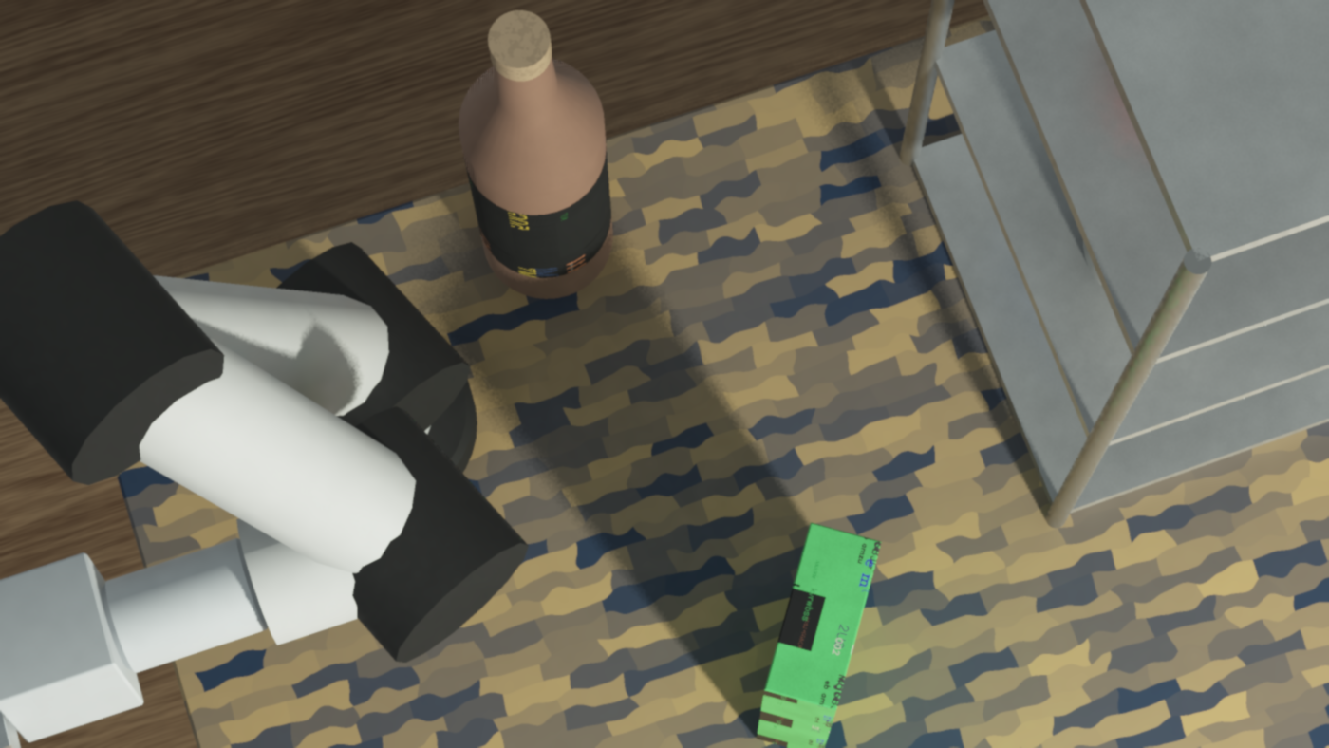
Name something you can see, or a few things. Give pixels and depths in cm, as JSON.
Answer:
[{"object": "bottle", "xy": [536, 163], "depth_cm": 148.1}]

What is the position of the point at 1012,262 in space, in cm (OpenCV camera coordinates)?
(20.1, -6.4, 167.1)

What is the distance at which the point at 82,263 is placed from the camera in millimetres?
1197

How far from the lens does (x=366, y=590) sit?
132.6 cm

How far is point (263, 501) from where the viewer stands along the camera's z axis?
1275 millimetres

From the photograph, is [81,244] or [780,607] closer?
[81,244]

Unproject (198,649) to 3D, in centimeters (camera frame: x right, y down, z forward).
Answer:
(-21.6, 12.8, 134.4)

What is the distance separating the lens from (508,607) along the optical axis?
5.339 ft

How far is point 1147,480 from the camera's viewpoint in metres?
1.635

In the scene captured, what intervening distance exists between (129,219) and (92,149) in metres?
0.072

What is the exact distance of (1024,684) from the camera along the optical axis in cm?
161.3

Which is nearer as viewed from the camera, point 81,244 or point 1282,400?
point 81,244

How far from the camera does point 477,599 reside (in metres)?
1.368

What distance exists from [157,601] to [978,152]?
1.625 ft

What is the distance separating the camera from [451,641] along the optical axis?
5.323 ft

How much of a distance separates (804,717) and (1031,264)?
0.862 feet

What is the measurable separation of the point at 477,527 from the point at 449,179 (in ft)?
3.777

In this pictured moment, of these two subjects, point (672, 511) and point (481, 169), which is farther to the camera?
point (672, 511)
